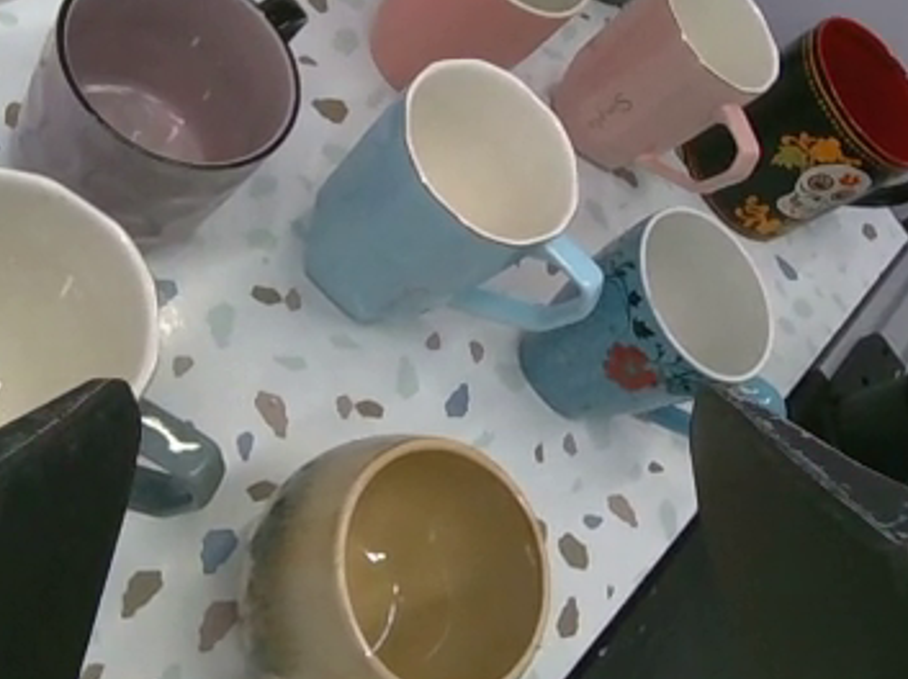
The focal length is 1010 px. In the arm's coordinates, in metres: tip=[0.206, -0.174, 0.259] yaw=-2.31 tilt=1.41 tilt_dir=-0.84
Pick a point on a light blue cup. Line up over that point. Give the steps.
Light blue cup: pixel (384, 235)
Spot straight below the gripper: (31, 637)
Gap right in the picture ≈ 0.088 m
Gap up in the picture ≈ 0.147 m
Picture right, in the arm's axes = (cos(yaw), sin(yaw)) = (cos(-2.31), sin(-2.31)) = (-0.674, -0.739)
Picture up, in the arm's axes = (-sin(yaw), cos(yaw)) = (0.739, -0.674)
Move = gap right × picture right + gap up × picture up = 0.088 × (-0.674, -0.739) + 0.147 × (0.739, -0.674) = (0.049, -0.164) m
Goal = tip + move = (0.206, -0.174) + (0.049, -0.164) = (0.255, -0.338) m
Distance to move = √(0.049² + (-0.164)²) = 0.171 m
Already lined up (within 0.02 m)? 0.171 ≥ 0.02, so no
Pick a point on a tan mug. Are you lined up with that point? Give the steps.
Tan mug: pixel (394, 590)
Spot straight below the gripper: (31, 637)
Gap right in the picture ≈ 0.129 m
Gap up in the picture ≈ 0.027 m
Picture right, in the arm's axes = (cos(yaw), sin(yaw)) = (cos(-2.31), sin(-2.31)) = (-0.674, -0.739)
Picture up, in the arm's axes = (-sin(yaw), cos(yaw)) = (0.739, -0.674)
Move = gap right × picture right + gap up × picture up = 0.129 × (-0.674, -0.739) + 0.027 × (0.739, -0.674) = (-0.067, -0.114) m
Goal = tip + move = (0.206, -0.174) + (-0.067, -0.114) = (0.139, -0.288) m
Distance to move = √((-0.067)² + (-0.114)²) = 0.132 m
Lined up (within 0.02 m)? 0.132 ≥ 0.02, so no
